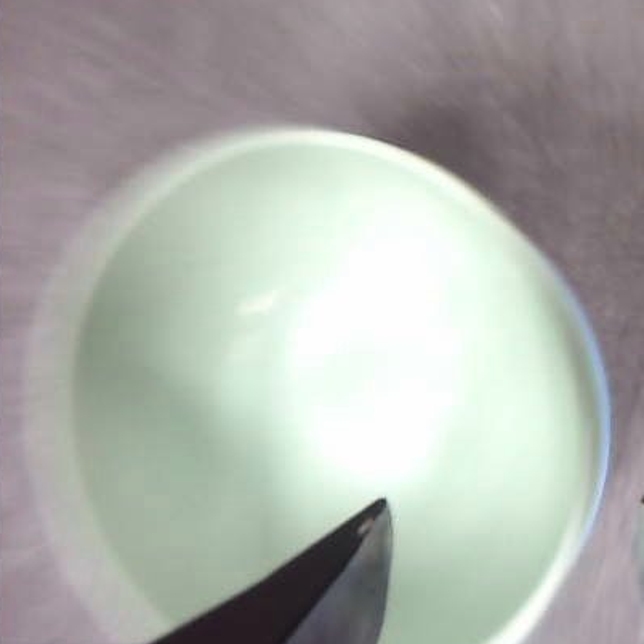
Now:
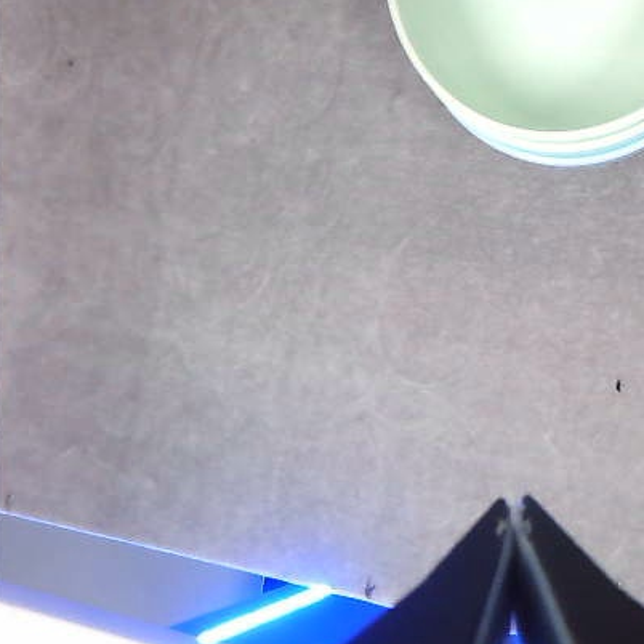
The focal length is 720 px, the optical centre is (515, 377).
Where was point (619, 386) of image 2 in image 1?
out of view
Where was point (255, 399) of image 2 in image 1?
out of view
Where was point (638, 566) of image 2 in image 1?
out of view
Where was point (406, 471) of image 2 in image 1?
out of view
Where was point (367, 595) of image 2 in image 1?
out of view
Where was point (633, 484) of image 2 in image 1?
out of view
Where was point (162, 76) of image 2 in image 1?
out of view
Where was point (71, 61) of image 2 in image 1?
out of view
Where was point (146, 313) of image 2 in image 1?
out of view
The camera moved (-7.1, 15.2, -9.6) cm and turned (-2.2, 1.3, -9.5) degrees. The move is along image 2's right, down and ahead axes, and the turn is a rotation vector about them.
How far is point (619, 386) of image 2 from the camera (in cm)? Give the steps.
In image 1: out of view, so can't triangulate
Estimated depth: about 34.8 cm
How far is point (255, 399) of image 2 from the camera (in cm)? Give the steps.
In image 1: out of view, so can't triangulate
Estimated depth: about 38.1 cm
